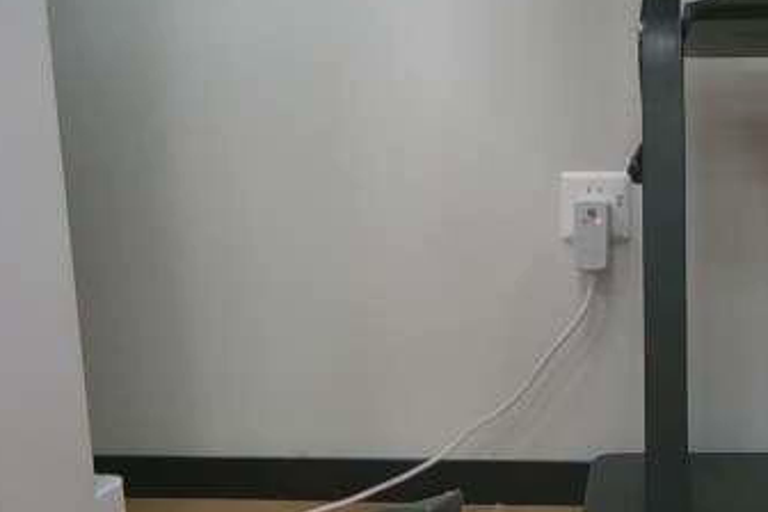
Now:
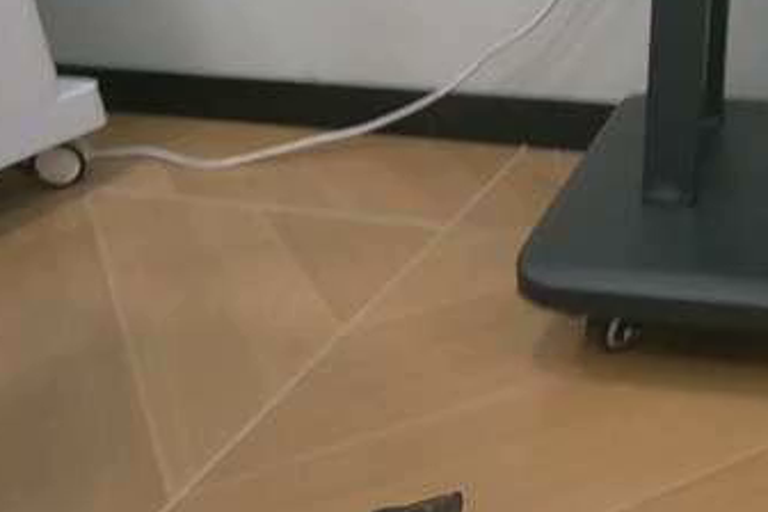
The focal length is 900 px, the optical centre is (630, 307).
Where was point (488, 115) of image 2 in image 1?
[468, 478]
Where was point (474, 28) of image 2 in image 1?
[456, 406]
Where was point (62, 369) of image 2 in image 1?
out of view
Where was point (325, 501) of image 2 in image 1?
out of view
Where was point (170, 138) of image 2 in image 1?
out of view
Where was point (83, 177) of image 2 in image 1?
out of view
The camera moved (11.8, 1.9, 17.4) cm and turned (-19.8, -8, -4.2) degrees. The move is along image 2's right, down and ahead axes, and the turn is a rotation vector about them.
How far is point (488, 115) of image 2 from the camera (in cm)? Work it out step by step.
Same point in image 1: (468, 478)
Lens distortion: small
Without the rotation = (468, 478) rotated by (19.8, 8, 4.2) degrees = (596, 156)
Shift in x = 596 - 488 = 108 px
Pixels from centre = 596 - 630 = -34 px
Depth = (focal length * move right - pixels from centre * move ahead) / shift = (900 * 11.8 - (-34) * 17.4) / 108 = (10620 - (-591.6)) / 108 = 11211.6 / 108 = 103.8 cm
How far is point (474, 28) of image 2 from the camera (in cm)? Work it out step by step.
Same point in image 1: (456, 406)
Lens distortion: small
Without the rotation = (456, 406) rotated by (19.8, 8, 4.2) degrees = (587, 83)
Shift in x = 587 - 474 = 113 px
Pixels from centre = 587 - 630 = -43 px
Depth = (focal length * move right - pixels from centre * move ahead) / shift = (900 * 11.8 - (-43) * 17.4) / 113 = (10620 - (-748.2)) / 113 = 11368.2 / 113 = 100.6 cm
